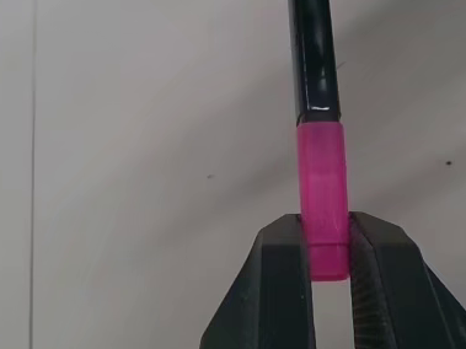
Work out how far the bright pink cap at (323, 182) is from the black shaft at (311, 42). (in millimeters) ~33 millimeters
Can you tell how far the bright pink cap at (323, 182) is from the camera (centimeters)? ~9.9 centimeters
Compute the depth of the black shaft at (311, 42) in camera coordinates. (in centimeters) ~10.9 centimeters
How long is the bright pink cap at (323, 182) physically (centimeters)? ~3.3 centimeters
